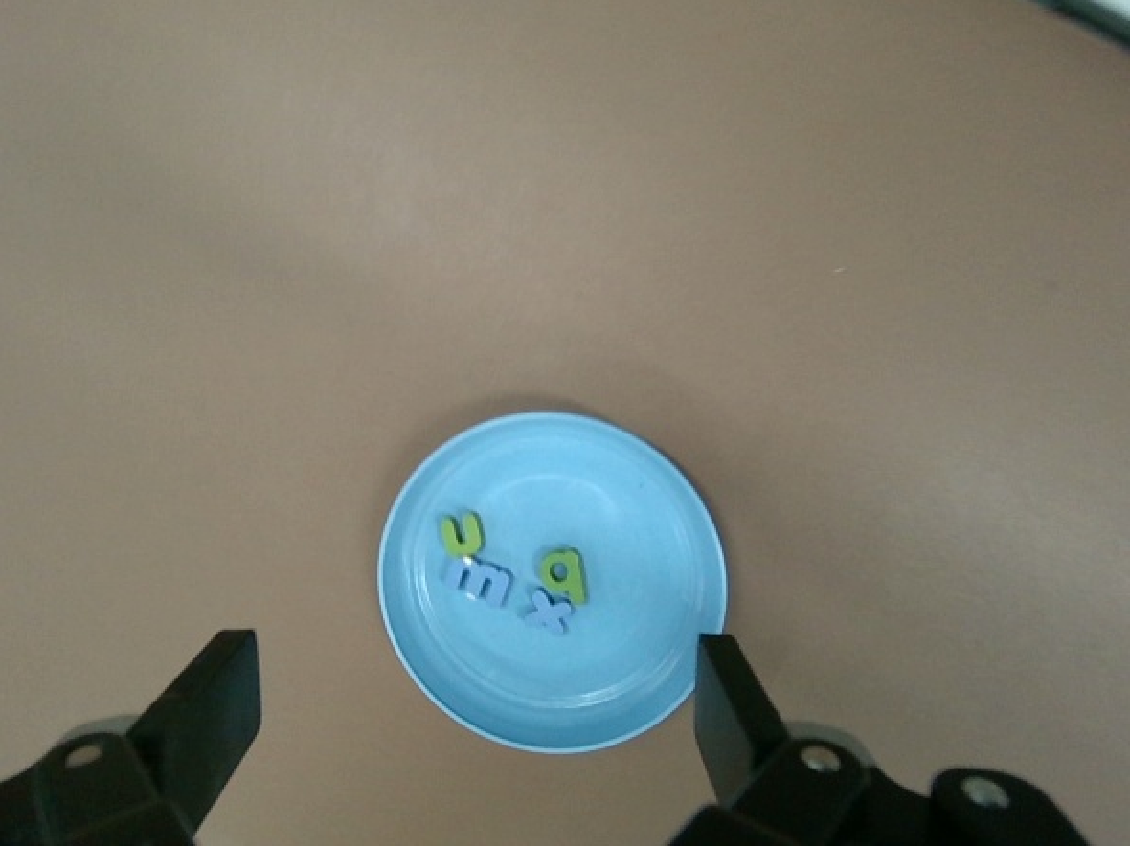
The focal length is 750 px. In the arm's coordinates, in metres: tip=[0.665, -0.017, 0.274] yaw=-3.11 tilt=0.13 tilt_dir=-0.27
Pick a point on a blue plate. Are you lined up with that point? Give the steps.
Blue plate: at (552, 481)
Where the gripper would land: (565, 477)
Offset right in the picture ≈ -0.007 m
Offset up in the picture ≈ -0.003 m
Picture right, in the arm's axes = (cos(yaw), sin(yaw)) = (cos(-3.11), sin(-3.11)) = (-1.000, -0.032)
Picture up, in the arm's axes = (-sin(yaw), cos(yaw)) = (0.032, -1.000)
Move = offset right × picture right + offset up × picture up = -0.007 × (-1.000, -0.032) + (-0.003) × (0.032, -1.000) = (0.007, 0.003) m
New position = tip + move = (0.665, -0.017) + (0.007, 0.003) = (0.672, -0.014) m
Length of the move = √(0.007² + 0.003²) = 0.008 m
Lined up (within 0.02 m)? 0.008 < 0.02, so yes
